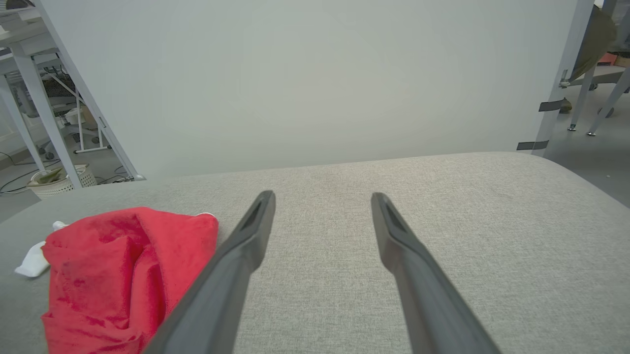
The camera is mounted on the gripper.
The point at <234, 218> is at a depth of 0.325 metres.
The depth of the point at <390, 305> is 0.200 metres.
The distance from the point at <339, 165> to the point at <551, 336> is 0.338 metres.
Between the point at <347, 334> and the point at <390, 305>, the distance is 0.043 metres.
The estimated depth of the point at <347, 334> from the camera is 0.186 metres.
The distance between the lens and the point at <339, 165> is 0.447 metres.
The depth of the point at <541, 295> is 0.190 metres.
